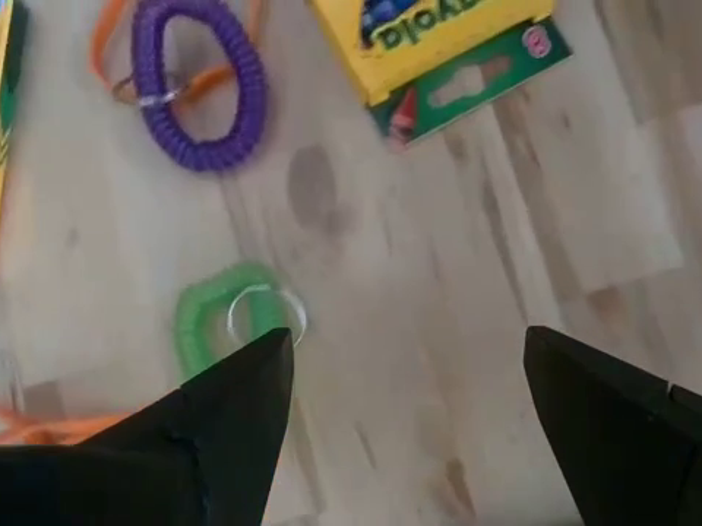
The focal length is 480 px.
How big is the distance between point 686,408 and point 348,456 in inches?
4.30

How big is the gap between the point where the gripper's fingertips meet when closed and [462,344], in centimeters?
4.9

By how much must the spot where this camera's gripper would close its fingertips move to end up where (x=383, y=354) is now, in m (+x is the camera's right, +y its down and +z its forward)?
(-0.005, 0.012, 0.046)

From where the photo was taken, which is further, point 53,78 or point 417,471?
point 53,78

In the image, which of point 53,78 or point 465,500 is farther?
point 53,78

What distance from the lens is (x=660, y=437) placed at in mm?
62

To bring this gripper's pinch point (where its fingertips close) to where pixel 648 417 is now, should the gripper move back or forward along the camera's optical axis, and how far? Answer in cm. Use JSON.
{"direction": "back", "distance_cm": 4.5}

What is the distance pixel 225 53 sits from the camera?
15.5 cm

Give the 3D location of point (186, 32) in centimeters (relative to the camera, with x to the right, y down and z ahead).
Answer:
(-5.8, -8.1, 16.7)

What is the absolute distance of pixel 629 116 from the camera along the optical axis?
0.154 m

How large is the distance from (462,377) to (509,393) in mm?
16

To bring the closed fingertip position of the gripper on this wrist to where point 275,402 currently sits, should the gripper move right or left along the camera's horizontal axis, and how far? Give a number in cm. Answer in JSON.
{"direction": "left", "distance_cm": 3.0}

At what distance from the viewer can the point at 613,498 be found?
0.238 feet

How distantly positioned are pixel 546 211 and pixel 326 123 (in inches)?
3.15

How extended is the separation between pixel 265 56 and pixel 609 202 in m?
0.128

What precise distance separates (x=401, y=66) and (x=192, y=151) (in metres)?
0.074

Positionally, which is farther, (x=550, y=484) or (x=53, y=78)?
(x=53, y=78)

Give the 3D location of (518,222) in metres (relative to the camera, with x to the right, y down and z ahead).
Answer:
(0.056, -0.013, 0.154)

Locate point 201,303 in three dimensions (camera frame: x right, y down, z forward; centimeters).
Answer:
(-4.8, 1.3, 15.5)

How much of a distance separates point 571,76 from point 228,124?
0.390 feet

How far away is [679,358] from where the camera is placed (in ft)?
0.480

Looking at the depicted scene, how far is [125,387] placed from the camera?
0.160 meters

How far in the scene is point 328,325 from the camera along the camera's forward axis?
0.514 ft

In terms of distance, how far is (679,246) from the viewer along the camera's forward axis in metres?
0.149

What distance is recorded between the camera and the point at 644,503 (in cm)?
6.6
